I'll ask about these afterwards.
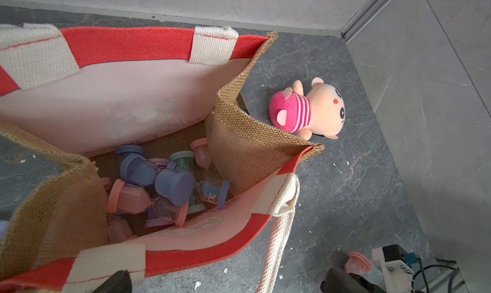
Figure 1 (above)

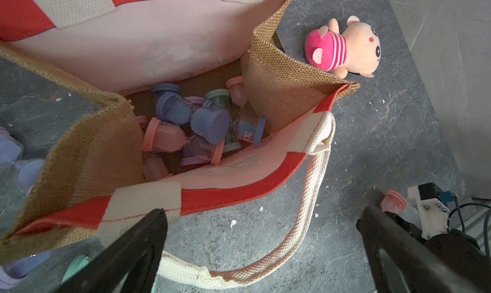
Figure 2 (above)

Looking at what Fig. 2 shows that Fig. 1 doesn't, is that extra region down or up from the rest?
down
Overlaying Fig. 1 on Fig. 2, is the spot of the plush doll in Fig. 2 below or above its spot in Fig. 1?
above
